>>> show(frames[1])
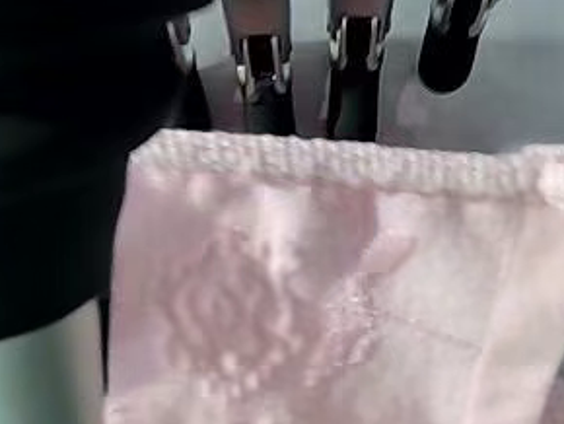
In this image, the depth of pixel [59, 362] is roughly 2.9 inches.
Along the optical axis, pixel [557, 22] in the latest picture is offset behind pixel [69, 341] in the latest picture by 4.5 inches.
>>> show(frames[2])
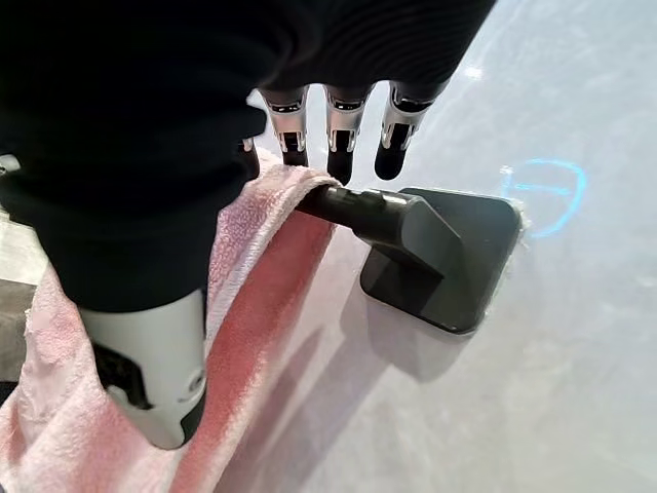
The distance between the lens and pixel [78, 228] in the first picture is 2.7 inches.
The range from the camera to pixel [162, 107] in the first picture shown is 2.7 inches.
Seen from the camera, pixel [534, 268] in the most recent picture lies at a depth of 6.9 inches.
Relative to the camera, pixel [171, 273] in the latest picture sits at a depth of 2.4 inches.
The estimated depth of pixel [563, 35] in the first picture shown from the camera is 7.5 inches.
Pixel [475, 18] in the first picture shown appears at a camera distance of 5.6 inches.
